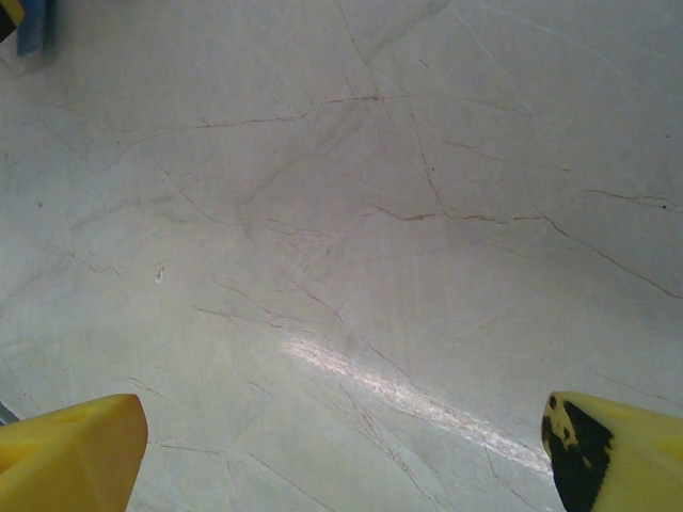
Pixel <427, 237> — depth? It's roughly 168 mm from the lens.
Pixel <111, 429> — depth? It's roughly 81 mm from the lens.
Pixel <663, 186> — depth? It's roughly 131 mm from the lens.
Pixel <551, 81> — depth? It's roughly 144 mm from the lens.
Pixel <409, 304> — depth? It's roughly 173 mm from the lens.
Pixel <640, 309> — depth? It's roughly 135 mm from the lens.
